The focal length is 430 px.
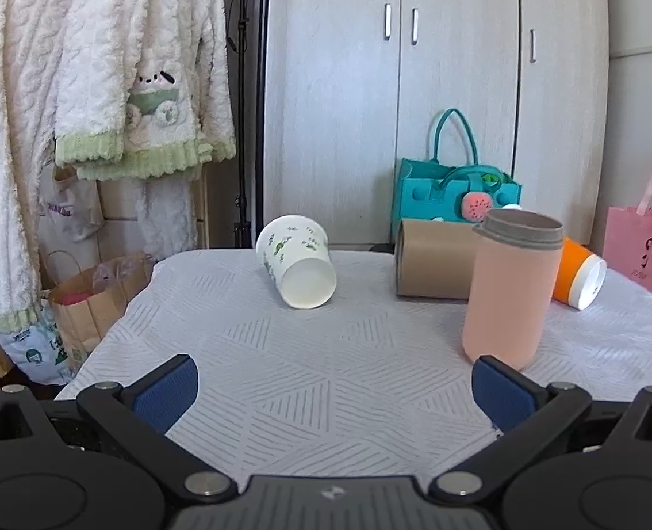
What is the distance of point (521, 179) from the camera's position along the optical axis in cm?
112.4

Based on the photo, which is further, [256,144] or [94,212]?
[94,212]

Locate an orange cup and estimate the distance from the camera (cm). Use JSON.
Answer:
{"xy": [578, 276], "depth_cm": 38.0}

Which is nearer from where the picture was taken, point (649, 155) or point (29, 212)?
point (29, 212)

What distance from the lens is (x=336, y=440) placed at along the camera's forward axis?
0.753ft

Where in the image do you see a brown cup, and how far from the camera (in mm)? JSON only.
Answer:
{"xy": [432, 265], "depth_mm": 387}

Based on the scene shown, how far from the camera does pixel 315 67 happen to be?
38.77 inches

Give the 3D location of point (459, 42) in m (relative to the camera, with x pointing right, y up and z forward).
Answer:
(0.349, 0.582, 0.983)

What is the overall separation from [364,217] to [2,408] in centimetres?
108.2

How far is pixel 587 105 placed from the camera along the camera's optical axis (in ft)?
3.48

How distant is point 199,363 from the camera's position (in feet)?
0.96

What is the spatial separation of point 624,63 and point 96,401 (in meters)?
1.47

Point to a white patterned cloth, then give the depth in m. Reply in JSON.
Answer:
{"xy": [354, 340], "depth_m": 0.338}

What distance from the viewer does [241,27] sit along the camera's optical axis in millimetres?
1154

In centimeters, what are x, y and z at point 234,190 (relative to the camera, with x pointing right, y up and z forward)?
(-28.8, 23.6, 132.7)

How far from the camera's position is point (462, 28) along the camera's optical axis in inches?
38.15

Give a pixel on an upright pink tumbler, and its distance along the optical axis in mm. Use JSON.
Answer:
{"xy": [511, 287], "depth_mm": 266}

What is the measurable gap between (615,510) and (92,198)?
4.385 ft

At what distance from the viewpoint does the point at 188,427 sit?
9.08 inches

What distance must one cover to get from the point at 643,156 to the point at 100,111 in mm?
1315

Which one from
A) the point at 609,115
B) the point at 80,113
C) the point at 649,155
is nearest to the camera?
the point at 80,113
